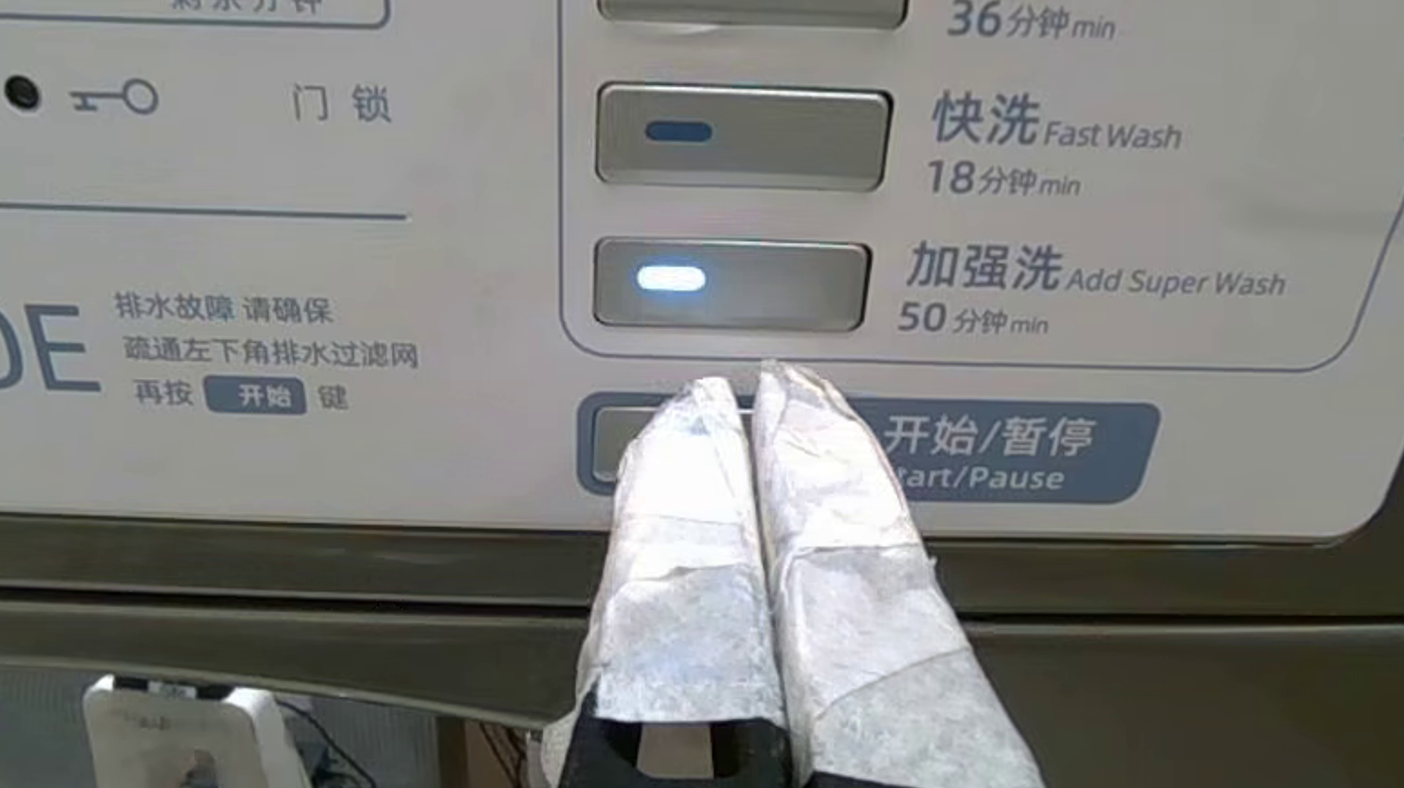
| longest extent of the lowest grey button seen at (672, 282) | 30 mm |
